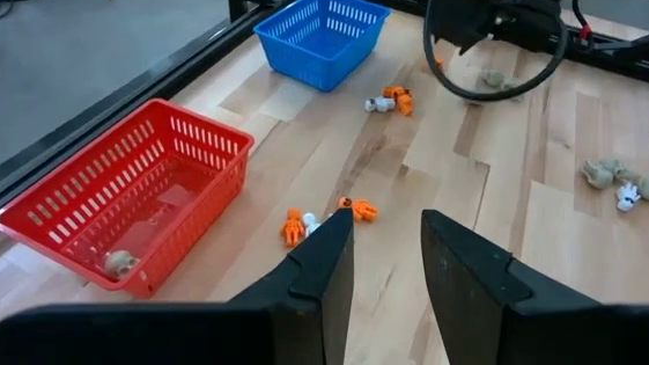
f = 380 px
<question>Is the target, the red basket at (137,195), left or right of where the fingers are?
A. right B. left</question>
<answer>B</answer>
